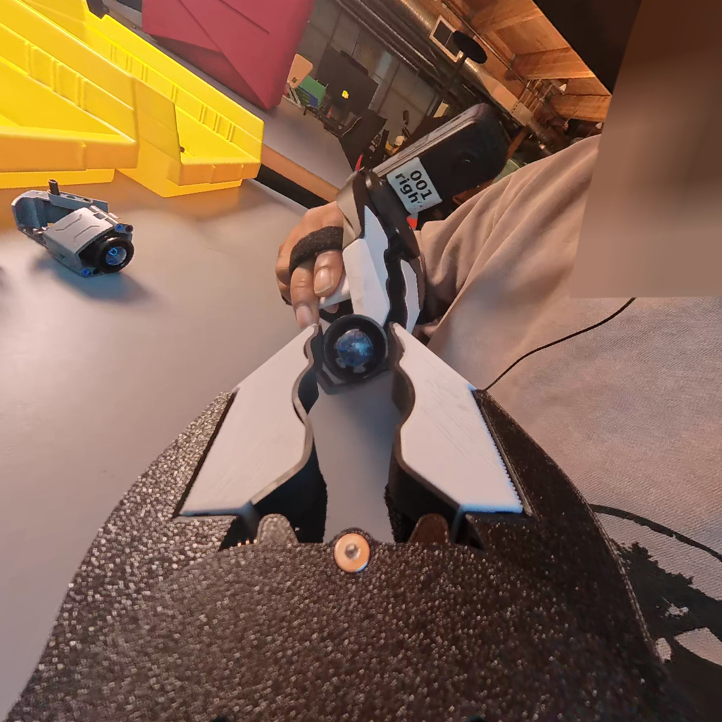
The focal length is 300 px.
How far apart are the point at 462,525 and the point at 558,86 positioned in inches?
287.22

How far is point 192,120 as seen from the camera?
0.469 m

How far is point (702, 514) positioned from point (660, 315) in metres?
0.108

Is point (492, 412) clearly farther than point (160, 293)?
No

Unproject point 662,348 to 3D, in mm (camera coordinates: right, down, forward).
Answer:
(173, -7, 174)

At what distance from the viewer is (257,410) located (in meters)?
0.087

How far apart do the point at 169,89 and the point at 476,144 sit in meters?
0.520

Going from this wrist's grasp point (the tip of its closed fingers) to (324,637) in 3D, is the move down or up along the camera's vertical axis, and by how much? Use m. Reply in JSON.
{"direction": "down", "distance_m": 0.054}

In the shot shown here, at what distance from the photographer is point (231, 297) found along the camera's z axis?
0.973 feet

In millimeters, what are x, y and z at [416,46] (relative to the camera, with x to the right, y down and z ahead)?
(829, -4729, 4560)

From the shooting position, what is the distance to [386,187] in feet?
0.782

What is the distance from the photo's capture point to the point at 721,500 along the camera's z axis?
0.139 meters

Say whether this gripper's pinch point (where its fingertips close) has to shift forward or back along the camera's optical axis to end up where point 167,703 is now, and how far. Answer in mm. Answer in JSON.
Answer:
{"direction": "back", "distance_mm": 115}

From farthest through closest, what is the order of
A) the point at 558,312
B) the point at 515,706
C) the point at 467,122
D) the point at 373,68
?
the point at 373,68
the point at 558,312
the point at 467,122
the point at 515,706

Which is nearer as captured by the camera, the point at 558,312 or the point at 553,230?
the point at 558,312

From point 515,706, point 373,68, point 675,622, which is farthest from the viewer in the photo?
point 373,68

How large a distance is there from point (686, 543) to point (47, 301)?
0.384 meters

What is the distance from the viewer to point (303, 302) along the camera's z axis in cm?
20.3

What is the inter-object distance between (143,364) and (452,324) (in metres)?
0.261

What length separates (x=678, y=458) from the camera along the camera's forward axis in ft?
0.505

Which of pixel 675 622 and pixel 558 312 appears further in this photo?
pixel 558 312

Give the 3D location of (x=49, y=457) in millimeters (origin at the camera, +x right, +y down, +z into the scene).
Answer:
(-147, 45, 143)

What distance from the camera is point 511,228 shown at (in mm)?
306

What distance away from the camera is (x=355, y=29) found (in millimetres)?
4461

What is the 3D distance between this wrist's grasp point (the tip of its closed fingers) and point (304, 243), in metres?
0.094

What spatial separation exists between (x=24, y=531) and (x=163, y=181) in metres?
0.366

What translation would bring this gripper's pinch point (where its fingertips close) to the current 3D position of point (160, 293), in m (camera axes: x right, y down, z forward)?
(-0.167, -0.042, 0.100)
